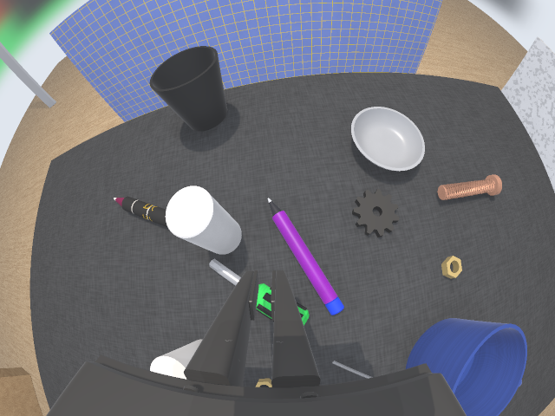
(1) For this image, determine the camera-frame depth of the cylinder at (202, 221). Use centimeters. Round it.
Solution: The cylinder at (202, 221) sits about 14 centimeters away.
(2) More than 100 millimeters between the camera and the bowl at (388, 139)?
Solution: Yes
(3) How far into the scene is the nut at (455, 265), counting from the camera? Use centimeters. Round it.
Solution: Estimated at 17 centimeters.
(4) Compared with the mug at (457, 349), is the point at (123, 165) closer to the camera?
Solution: No
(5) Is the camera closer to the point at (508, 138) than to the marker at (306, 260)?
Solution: No
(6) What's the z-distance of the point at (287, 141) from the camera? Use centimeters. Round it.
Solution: Roughly 24 centimeters from the viewpoint.
